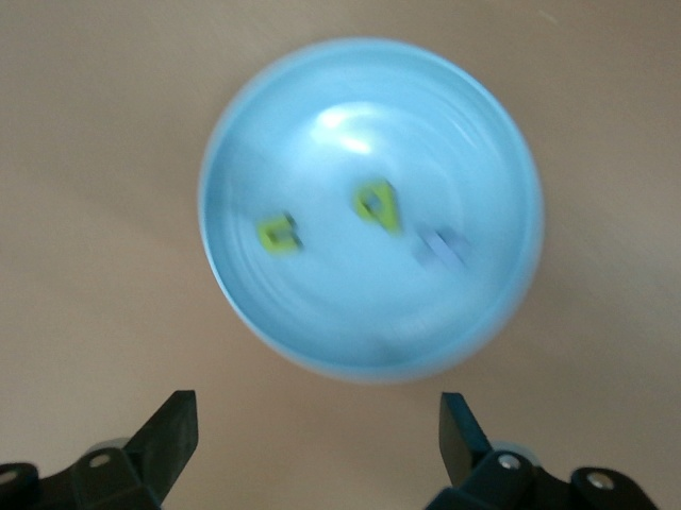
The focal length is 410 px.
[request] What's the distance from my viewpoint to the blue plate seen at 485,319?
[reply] 25.0 cm.
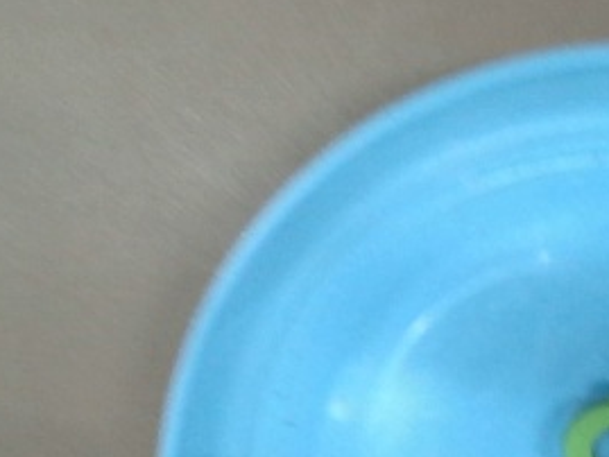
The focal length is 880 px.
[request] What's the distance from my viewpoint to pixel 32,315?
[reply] 22.9 cm.
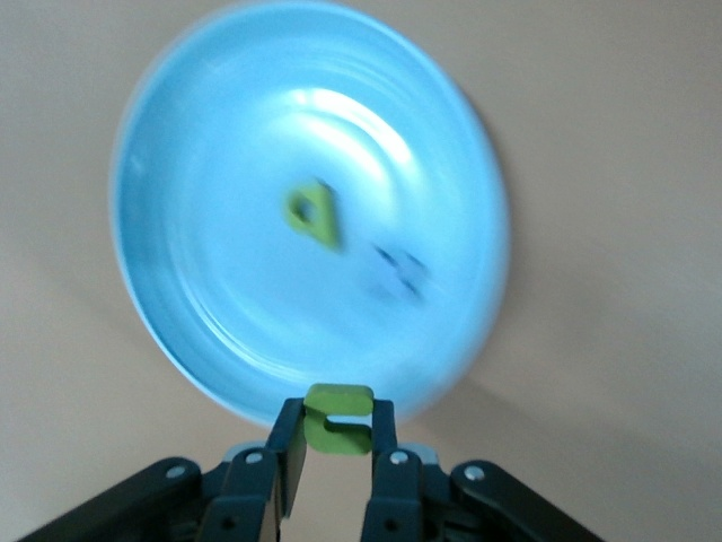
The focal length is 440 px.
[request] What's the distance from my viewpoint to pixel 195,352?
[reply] 24.2 cm.
